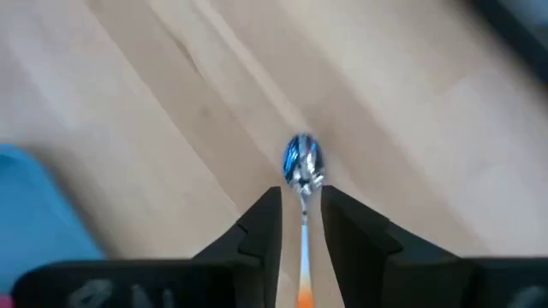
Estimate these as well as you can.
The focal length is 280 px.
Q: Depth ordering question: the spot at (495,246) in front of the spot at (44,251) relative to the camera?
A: Yes.
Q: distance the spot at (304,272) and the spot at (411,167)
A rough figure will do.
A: That's roughly 13 cm.
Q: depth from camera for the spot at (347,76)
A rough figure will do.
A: I'd say 23 cm.
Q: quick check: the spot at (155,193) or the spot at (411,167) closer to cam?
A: The spot at (411,167) is in front.
